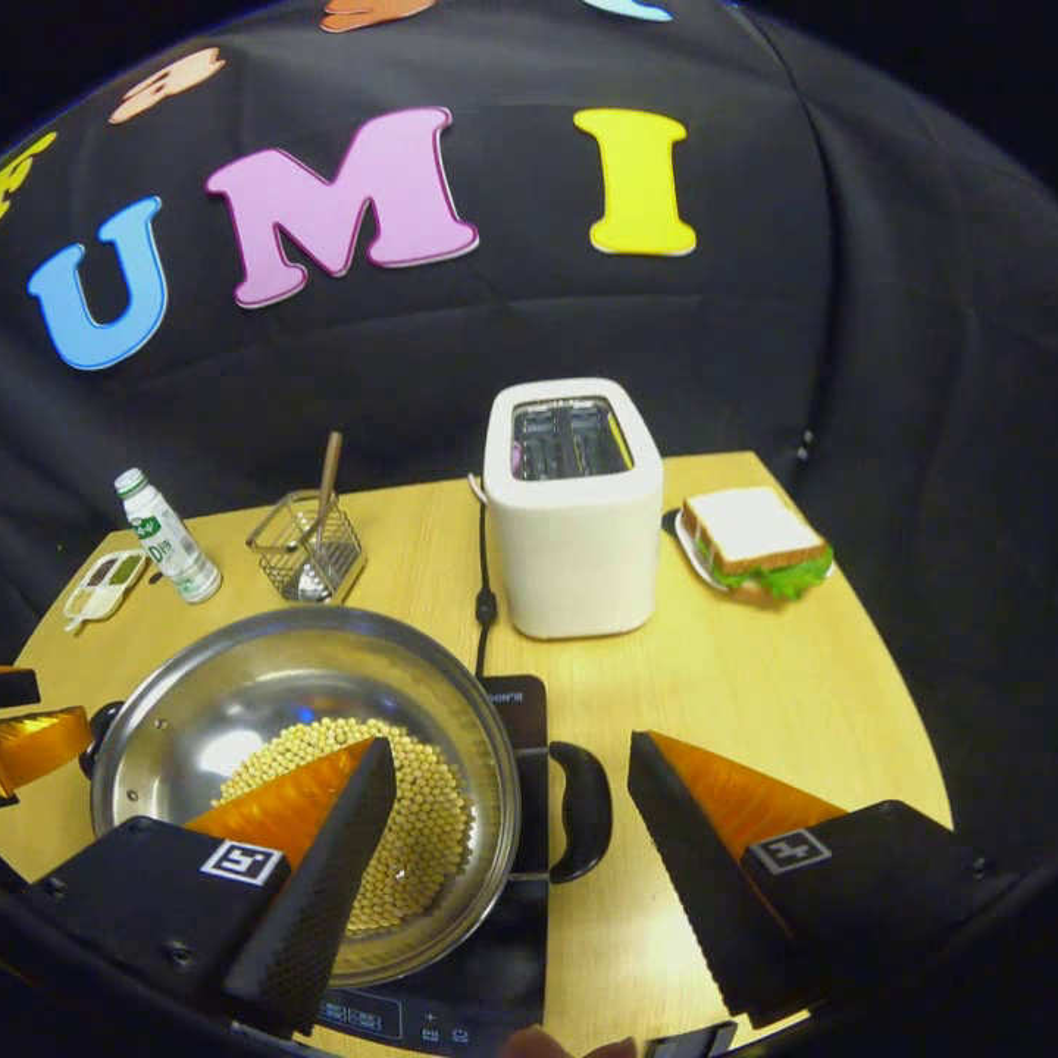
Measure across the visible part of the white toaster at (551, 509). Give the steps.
True span ≈ 11.3 cm
Edge pixels: (490, 514), (661, 501)
Span in pixels = √((661 - 490)² + (514 - 501)²) = 171 px
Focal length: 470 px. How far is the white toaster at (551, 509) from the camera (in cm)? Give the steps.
Distance = focal length · true span / span in pixels = 470 · 11.3 / 171 = 31.1 cm
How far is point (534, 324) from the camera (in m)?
0.62
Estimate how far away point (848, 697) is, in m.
0.28
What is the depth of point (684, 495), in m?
0.53
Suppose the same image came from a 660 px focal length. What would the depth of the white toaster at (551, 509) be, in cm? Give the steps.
Distance = focal length · true span / span in pixels = 660 · 11.3 / 171 = 43.6 cm
